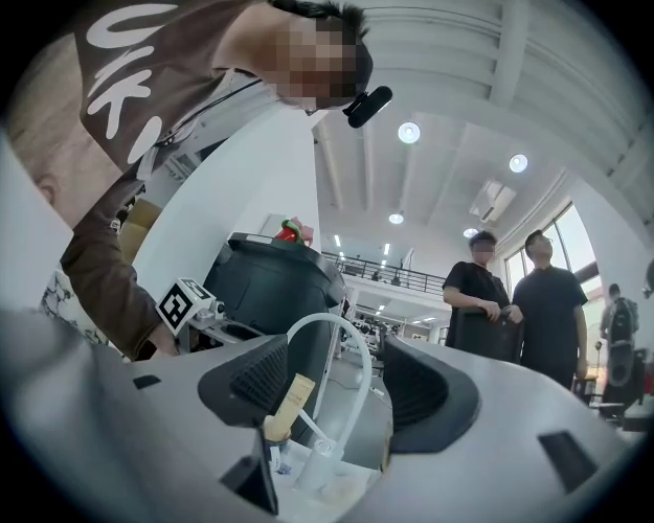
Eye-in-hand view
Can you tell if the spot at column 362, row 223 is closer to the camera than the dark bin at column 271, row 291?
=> nope
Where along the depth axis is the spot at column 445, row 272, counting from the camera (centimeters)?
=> 573.3 cm
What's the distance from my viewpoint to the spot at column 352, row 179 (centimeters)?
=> 577.3 cm
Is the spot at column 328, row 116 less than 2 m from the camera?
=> nope
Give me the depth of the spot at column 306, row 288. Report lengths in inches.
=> 21.4 in
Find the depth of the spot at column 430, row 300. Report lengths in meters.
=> 5.359 m
